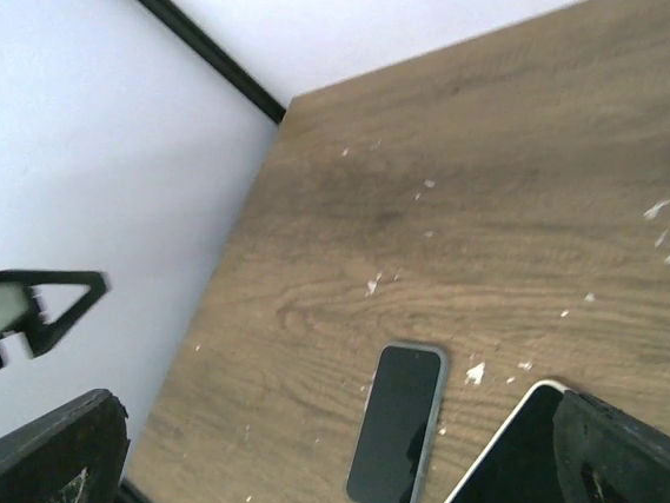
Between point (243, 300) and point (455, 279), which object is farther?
point (243, 300)

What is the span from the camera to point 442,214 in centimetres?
51.0

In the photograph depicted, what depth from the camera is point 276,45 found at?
77.2cm

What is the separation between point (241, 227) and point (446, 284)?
422 mm

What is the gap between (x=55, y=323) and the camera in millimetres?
320

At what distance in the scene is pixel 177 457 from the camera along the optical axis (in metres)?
0.607

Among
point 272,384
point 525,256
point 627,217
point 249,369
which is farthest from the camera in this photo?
point 249,369

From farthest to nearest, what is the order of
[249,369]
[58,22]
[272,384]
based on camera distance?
[58,22] → [249,369] → [272,384]

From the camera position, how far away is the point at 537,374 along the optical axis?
36.8cm

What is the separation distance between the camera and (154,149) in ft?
2.510

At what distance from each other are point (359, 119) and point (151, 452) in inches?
22.72

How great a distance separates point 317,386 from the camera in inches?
20.00

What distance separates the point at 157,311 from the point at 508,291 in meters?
0.583

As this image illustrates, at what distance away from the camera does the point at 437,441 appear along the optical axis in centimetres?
39.4

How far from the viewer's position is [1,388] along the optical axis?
2.027 ft

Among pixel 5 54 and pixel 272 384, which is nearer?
pixel 272 384

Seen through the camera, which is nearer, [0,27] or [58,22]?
[0,27]

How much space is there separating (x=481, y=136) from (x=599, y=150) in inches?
5.32

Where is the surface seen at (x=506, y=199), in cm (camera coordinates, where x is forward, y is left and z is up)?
(46.5, -17.4, 5.2)

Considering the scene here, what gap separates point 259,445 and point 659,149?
49.6 cm

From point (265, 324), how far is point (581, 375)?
39.0 cm

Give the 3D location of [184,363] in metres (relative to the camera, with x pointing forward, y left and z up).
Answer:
(0.699, 0.231, -0.171)

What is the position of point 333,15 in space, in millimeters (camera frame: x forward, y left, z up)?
(672, 2, 345)
